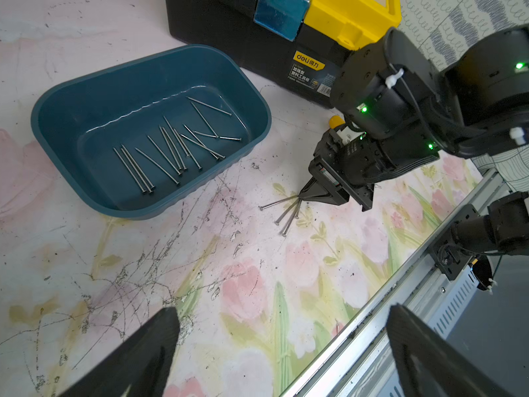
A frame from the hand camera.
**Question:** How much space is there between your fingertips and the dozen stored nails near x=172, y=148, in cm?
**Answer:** 29.9 cm.

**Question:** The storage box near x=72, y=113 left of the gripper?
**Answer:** Yep.

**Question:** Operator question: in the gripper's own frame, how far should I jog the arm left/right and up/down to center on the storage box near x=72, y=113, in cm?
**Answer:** 24.4 cm left and 4.8 cm up.

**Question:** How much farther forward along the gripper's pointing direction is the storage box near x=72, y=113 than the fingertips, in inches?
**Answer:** 8.2 in.

